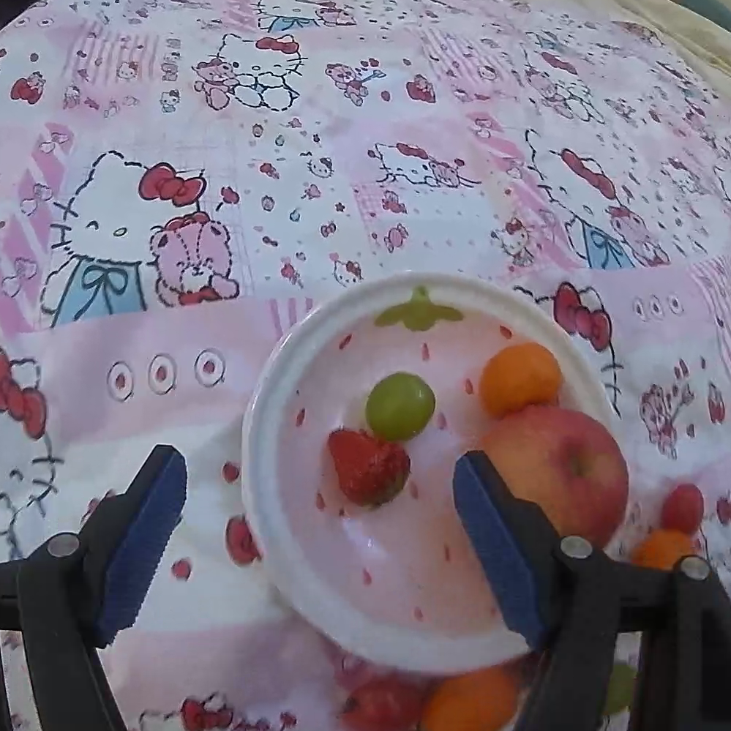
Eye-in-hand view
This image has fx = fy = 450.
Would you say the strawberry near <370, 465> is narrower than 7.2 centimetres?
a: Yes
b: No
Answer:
a
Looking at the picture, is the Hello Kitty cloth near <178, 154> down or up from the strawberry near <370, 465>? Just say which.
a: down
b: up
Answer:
b
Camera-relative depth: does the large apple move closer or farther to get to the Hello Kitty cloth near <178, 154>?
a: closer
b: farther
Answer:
b
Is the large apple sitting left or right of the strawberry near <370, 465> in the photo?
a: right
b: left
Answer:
a
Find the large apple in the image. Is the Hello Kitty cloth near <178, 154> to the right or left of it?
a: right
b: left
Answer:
b
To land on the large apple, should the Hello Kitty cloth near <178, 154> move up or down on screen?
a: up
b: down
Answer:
b
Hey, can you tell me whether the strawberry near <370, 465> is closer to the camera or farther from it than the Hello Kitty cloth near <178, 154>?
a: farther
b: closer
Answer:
b
